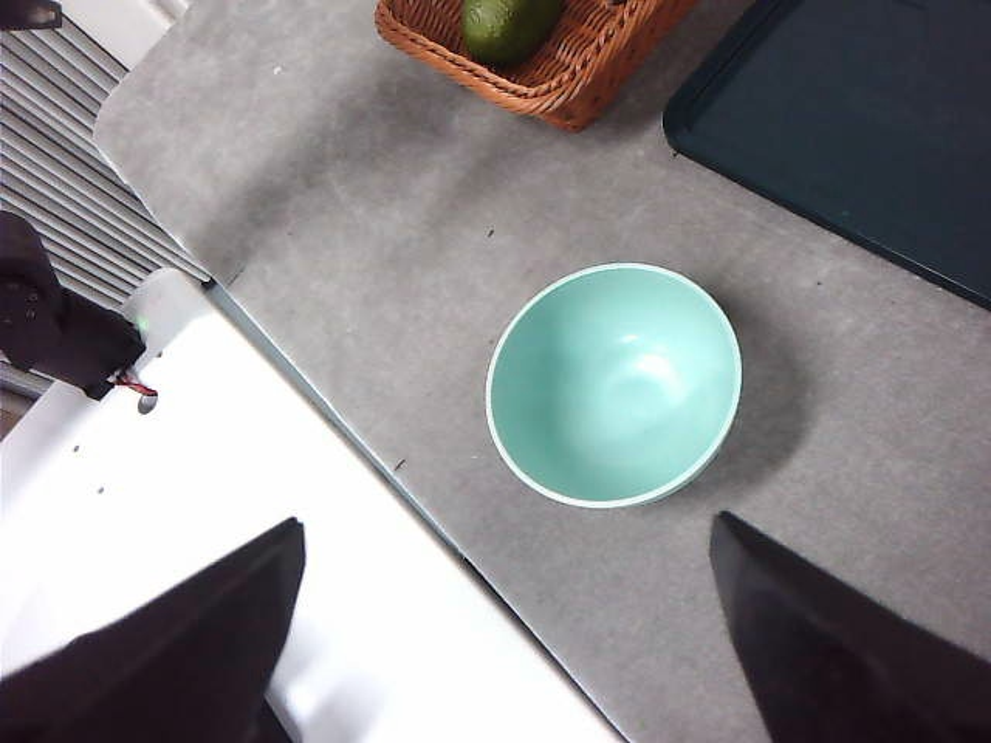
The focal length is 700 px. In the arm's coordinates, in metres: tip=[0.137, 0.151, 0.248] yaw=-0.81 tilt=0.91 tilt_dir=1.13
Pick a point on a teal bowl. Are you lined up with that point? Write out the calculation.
Teal bowl: at (613, 380)
Spot straight below the gripper: (722, 647)
Gap right in the picture ≈ -0.038 m
Gap up in the picture ≈ 0.133 m
Picture right, in the arm's axes = (cos(yaw), sin(yaw)) = (cos(-0.81), sin(-0.81)) = (0.689, -0.724)
Picture up, in the arm's axes = (-sin(yaw), cos(yaw)) = (0.724, 0.689)
Move = gap right × picture right + gap up × picture up = -0.038 × (0.689, -0.724) + 0.133 × (0.724, 0.689) = (0.070, 0.119) m
New position = tip + move = (0.137, 0.151) + (0.070, 0.119) = (0.207, 0.270) m
Length of the move = √(0.070² + 0.119²) = 0.138 m
Lined up (within 0.02 m)? 0.138 ≥ 0.02, so no
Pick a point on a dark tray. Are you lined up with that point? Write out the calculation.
Dark tray: at (844, 109)
Spot straight below the gripper: (722, 647)
Gap right in the picture ≈ 0.099 m
Gap up in the picture ≈ 0.269 m
Picture right, in the arm's axes = (cos(yaw), sin(yaw)) = (cos(-0.81), sin(-0.81)) = (0.689, -0.724)
Picture up, in the arm's axes = (-sin(yaw), cos(yaw)) = (0.724, 0.689)
Move = gap right × picture right + gap up × picture up = 0.099 × (0.689, -0.724) + 0.269 × (0.724, 0.689) = (0.263, 0.114) m
New position = tip + move = (0.137, 0.151) + (0.263, 0.114) = (0.400, 0.265) m
Length of the move = √(0.263² + 0.114²) = 0.287 m
Lined up (within 0.02 m)? 0.287 ≥ 0.02, so no
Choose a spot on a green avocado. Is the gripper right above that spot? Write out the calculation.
Green avocado: at (504, 31)
Spot straight below the gripper: (722, 647)
Gap right in the picture ≈ -0.082 m
Gap up in the picture ≈ 0.364 m
Picture right, in the arm's axes = (cos(yaw), sin(yaw)) = (cos(-0.81), sin(-0.81)) = (0.689, -0.724)
Picture up, in the arm's axes = (-sin(yaw), cos(yaw)) = (0.724, 0.689)
Move = gap right × picture right + gap up × picture up = -0.082 × (0.689, -0.724) + 0.364 × (0.724, 0.689) = (0.207, 0.310) m
New position = tip + move = (0.137, 0.151) + (0.207, 0.310) = (0.344, 0.461) m
Length of the move = √(0.207² + 0.310²) = 0.373 m
Lined up (within 0.02 m)? 0.373 ≥ 0.02, so no
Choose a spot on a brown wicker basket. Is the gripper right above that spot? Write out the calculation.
Brown wicker basket: at (600, 42)
Spot straight below the gripper: (722, 647)
Gap right in the picture ≈ -0.017 m
Gap up in the picture ≈ 0.307 m
Picture right, in the arm's axes = (cos(yaw), sin(yaw)) = (cos(-0.81), sin(-0.81)) = (0.689, -0.724)
Picture up, in the arm's axes = (-sin(yaw), cos(yaw)) = (0.724, 0.689)
Move = gap right × picture right + gap up × picture up = -0.017 × (0.689, -0.724) + 0.307 × (0.724, 0.689) = (0.211, 0.224) m
New position = tip + move = (0.137, 0.151) + (0.211, 0.224) = (0.348, 0.375) m
Length of the move = √(0.211² + 0.224²) = 0.308 m
Lined up (within 0.02 m)? 0.308 ≥ 0.02, so no
